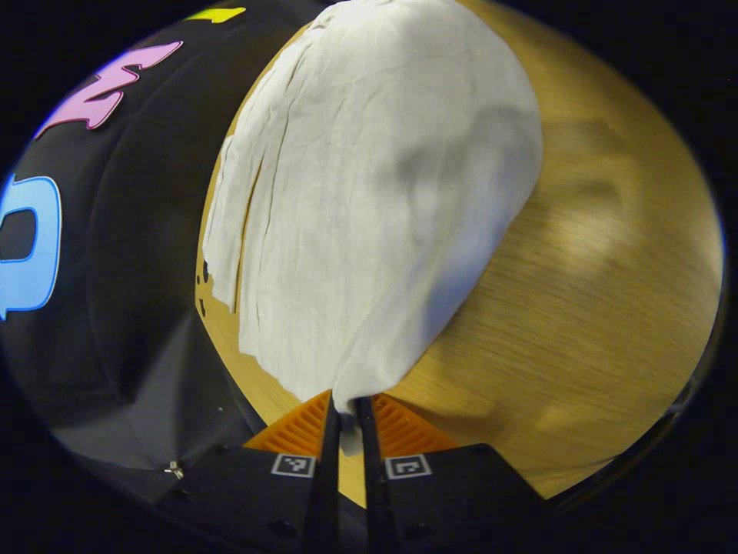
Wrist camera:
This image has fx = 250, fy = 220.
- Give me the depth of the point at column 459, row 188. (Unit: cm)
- 8.6 cm
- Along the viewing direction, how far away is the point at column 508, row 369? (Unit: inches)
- 3.0 in
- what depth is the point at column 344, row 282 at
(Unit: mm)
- 132 mm
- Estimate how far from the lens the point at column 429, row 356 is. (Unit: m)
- 0.101 m
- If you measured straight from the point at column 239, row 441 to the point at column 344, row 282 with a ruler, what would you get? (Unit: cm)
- 57.7 cm
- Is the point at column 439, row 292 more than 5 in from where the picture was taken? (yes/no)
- no
